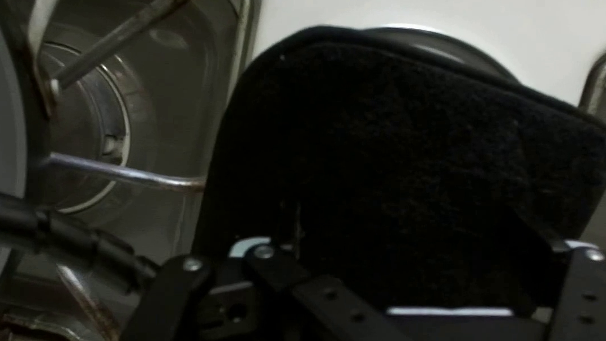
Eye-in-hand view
Point 183,46 appears at a camera distance of 23 cm.
The range from the camera to point 456,273 is 16 cm.
Point 592,4 lies at roughly 20 cm from the camera.
Ranking point 7,299 and point 57,155 by depth, the farther comes out as point 7,299.
The depth at point 71,289 is 20 cm.
The estimated depth of point 117,168 from the camera is 19 cm.
A straight line from point 592,4 to point 7,299 would be 36 cm long.
Taking depth into account, point 456,273 and point 183,46 are 18 cm apart.
